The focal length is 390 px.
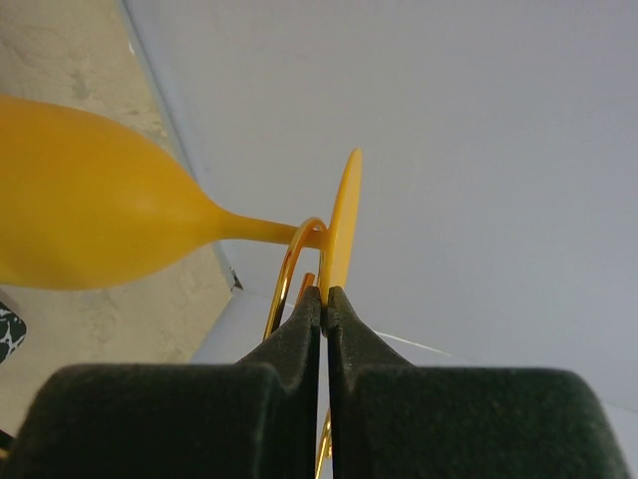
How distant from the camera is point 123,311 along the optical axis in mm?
439

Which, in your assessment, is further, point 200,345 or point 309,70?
point 200,345

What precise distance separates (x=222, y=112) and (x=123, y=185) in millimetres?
312

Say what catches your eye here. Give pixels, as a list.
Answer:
- gold hook [289,259]
- orange wine glass [90,215]

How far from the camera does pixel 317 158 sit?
0.43m

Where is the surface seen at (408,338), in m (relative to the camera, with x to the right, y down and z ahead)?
(0.134, 0.152, 0.635)

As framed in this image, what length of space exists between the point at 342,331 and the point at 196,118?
0.42 meters

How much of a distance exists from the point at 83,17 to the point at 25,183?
27.0 centimetres

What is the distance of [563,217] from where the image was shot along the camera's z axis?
1.219 ft

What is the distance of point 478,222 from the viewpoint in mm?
414

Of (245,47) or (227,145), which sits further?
(227,145)

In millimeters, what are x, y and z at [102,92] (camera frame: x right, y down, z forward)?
(-202, -138, 350)

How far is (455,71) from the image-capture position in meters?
0.31

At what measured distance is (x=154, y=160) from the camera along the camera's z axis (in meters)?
0.15

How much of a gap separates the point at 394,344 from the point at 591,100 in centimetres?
44.9

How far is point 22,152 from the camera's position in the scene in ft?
0.43

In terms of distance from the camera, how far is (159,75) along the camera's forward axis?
16.13 inches

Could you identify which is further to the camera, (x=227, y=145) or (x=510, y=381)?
(x=227, y=145)
